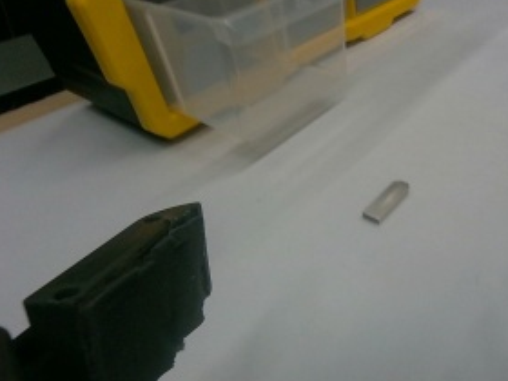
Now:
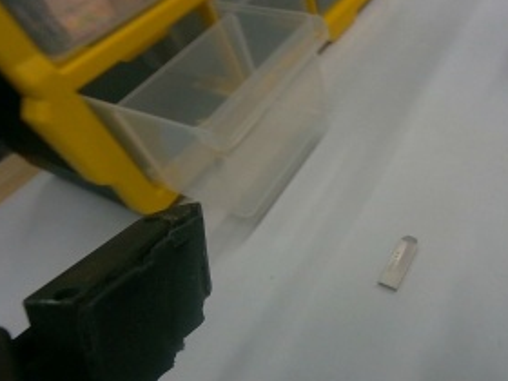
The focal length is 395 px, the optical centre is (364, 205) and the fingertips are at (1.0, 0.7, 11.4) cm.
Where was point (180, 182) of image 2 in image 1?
[196, 112]
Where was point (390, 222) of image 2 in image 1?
[386, 169]
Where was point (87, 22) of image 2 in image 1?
out of view
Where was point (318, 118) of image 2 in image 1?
[336, 84]
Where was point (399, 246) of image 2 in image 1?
[391, 189]
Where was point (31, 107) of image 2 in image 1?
out of view
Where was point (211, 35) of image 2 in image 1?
out of view
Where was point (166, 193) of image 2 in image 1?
[179, 118]
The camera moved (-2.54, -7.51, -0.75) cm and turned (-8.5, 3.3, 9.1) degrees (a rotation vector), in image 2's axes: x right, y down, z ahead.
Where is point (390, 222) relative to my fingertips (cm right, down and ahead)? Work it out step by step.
Same point in image 1: (386, 169)
Lens distortion: small
With the camera's turn undone = (386, 169) rotated by (8.5, -3.3, -9.1) degrees = (353, 108)
Shift in y = 108 − 222 = -114 px
Pixels from centre = 108 − 205 = -97 px
Depth = (focal length × move down − pixels from centre × move ahead) / shift = (395 × (-7.51) − (-97) × (-0.75)) / (-114) = (-2966.45 − 72.75) / (-114) = -3039.2 / (-114) = 26.7 cm
Right of the camera = (x − centre x) × depth / focal length = (390 − 364) × 26.7 / 395 = 1.8 cm
Down from the camera = (y − centre y) × depth / focal length = (222 − 205) × 26.7 / 395 = 1.1 cm
Offset = (right, down, depth) − fingertips = (1.8, 1.1, 26.7) − (1.0, 0.7, 11.4) = (0.8, 0.4, 15.3) cm
Between the fingers? no
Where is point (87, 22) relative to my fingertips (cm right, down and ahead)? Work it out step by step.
Same point in image 1: out of view, so can't triangulate
Depth ≈ 22.1 cm
Right of the camera ≈ -15.7 cm
Down from the camera ≈ -10.4 cm
Offset = (right, down, depth) − fingertips = (-15.7, -10.4, 22.1) − (1.0, 0.7, 11.4) = (-16.7, -11.1, 10.7) cm
Between the fingers? no
